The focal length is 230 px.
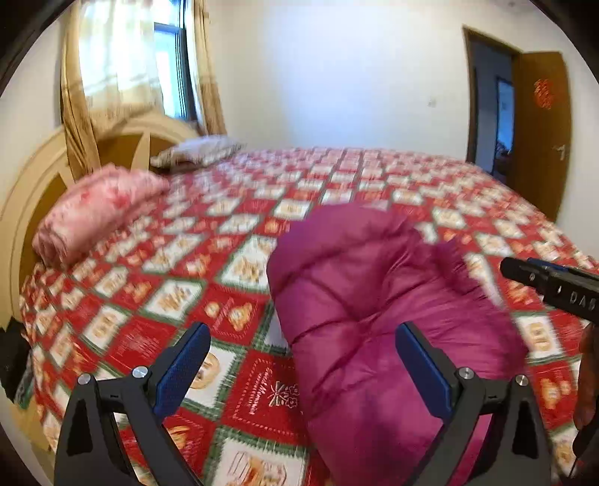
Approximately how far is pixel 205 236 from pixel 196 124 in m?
1.640

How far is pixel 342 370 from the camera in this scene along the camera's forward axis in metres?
0.140

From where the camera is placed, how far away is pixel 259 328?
0.266 meters

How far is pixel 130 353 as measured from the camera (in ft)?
0.702

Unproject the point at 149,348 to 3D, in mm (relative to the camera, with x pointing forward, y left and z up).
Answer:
(224, 187, -112)

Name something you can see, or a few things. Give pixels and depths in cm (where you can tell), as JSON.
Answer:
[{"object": "folded pink blanket", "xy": [94, 213]}, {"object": "open brown door", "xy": [539, 135]}, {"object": "pillow", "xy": [198, 151], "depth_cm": 114.6}, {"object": "round headboard", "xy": [34, 194]}, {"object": "magenta padded jacket", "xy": [378, 318]}]

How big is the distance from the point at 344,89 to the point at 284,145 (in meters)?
0.846

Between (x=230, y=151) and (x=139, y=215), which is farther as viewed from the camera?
(x=230, y=151)

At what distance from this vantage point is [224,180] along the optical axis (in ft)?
2.819

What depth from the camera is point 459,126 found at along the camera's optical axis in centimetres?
165.5

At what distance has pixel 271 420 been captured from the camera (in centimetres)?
17.1

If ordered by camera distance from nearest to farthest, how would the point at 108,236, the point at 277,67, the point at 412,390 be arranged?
the point at 412,390
the point at 108,236
the point at 277,67

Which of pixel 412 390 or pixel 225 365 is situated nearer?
pixel 412 390

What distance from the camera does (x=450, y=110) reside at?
62.55 inches

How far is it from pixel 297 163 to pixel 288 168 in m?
0.100

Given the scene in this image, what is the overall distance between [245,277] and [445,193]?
64.5 centimetres

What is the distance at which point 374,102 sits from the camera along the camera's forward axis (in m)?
1.750

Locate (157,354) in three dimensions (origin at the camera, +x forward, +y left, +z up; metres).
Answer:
(0.219, 0.172, -0.115)
